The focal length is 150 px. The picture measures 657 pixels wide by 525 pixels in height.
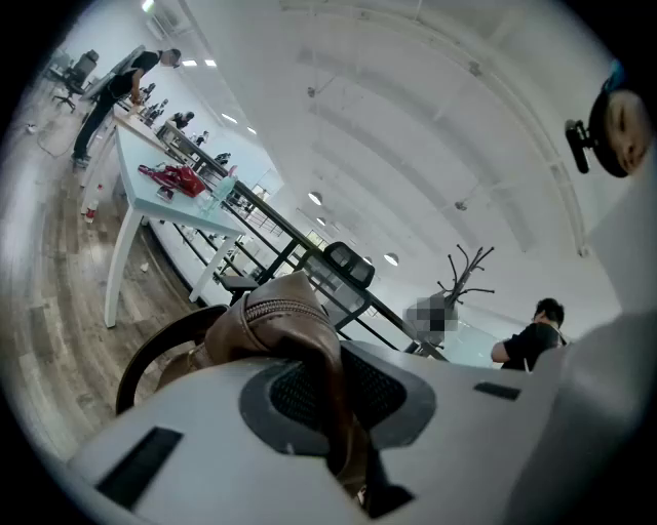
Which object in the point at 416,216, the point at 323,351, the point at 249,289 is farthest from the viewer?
the point at 416,216

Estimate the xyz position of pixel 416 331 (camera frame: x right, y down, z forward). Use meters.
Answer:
(0.511, 0.412, 0.807)

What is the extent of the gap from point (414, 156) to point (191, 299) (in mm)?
3908

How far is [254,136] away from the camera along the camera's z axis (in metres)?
3.891

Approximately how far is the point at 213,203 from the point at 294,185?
216.76 inches

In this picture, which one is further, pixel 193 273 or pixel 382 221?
pixel 382 221

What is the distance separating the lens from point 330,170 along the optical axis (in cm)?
429.6

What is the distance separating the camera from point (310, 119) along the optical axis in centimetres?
298.4

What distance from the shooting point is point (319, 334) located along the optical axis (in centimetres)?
9.0

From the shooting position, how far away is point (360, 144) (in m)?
2.999

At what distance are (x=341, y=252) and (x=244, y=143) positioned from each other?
5.536 m

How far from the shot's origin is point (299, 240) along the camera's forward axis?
3.753 ft

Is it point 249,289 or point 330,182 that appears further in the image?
point 330,182

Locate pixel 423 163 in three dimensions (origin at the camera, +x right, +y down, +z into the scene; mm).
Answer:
(1790, -1915, 2411)

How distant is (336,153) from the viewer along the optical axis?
363.1 cm

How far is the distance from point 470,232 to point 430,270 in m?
1.694

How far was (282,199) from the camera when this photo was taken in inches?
213.31

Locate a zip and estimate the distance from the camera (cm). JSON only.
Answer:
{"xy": [279, 306], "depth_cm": 9.5}
